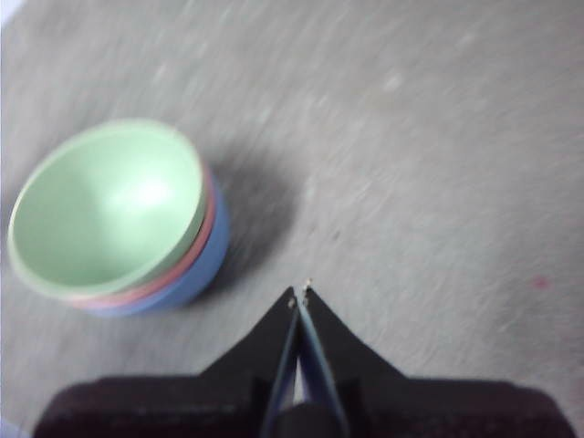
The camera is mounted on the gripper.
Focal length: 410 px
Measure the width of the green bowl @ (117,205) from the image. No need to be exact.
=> ~6 inches.
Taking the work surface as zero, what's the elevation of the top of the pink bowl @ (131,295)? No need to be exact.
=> ~4 inches.
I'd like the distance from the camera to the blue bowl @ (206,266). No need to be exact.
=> ~13 inches.
